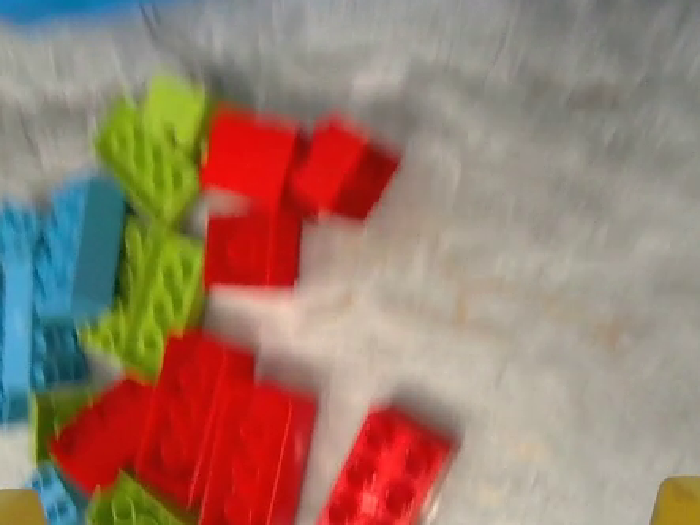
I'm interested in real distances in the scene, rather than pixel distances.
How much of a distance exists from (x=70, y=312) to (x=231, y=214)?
0.087m

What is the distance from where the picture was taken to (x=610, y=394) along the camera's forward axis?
202 mm

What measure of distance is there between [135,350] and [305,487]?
0.333ft

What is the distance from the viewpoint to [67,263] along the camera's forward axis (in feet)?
0.865

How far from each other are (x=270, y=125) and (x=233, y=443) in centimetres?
12.3

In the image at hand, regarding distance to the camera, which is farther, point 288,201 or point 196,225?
point 196,225

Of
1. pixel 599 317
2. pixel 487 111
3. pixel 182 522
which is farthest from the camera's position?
pixel 182 522

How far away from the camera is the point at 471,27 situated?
0.757 feet

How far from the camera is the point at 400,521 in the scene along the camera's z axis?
0.696 feet

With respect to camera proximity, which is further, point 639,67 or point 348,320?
point 348,320

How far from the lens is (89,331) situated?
0.286 meters

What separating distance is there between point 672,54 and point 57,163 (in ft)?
0.939

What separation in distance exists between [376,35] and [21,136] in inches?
8.37

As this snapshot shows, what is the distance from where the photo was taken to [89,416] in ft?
0.883

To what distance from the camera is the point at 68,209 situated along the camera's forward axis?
0.271 metres

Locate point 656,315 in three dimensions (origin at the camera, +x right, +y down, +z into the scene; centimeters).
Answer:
(9.8, 1.7, 19.8)

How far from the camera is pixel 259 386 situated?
239 mm

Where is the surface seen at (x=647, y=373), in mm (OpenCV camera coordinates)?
(96, 36, 198)

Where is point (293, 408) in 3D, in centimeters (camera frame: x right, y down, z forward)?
(-2.1, 5.4, 22.8)

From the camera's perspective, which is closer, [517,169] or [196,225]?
[517,169]

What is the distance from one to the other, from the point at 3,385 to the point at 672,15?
1.020 feet

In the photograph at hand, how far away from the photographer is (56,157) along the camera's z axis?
1.062 feet

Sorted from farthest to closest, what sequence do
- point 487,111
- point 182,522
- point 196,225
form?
1. point 196,225
2. point 182,522
3. point 487,111
